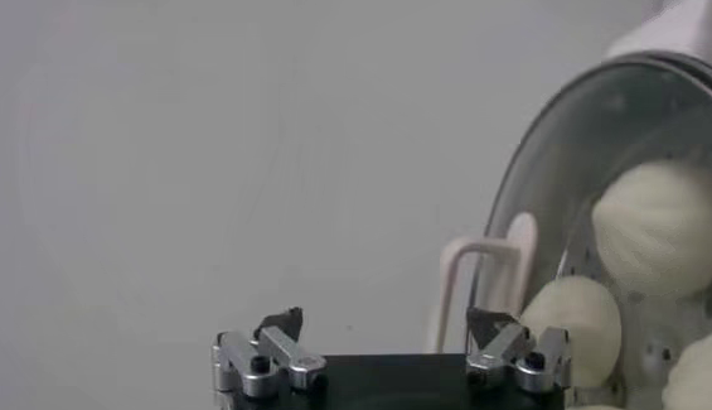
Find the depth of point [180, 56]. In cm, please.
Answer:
52.1 cm or so.
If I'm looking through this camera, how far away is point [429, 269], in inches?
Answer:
Depth: 20.8 in.
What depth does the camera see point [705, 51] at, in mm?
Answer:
198 mm or so.
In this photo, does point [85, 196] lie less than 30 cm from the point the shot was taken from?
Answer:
No
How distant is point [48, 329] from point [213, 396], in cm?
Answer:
It's about 23.0 cm.
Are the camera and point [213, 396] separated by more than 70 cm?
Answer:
No
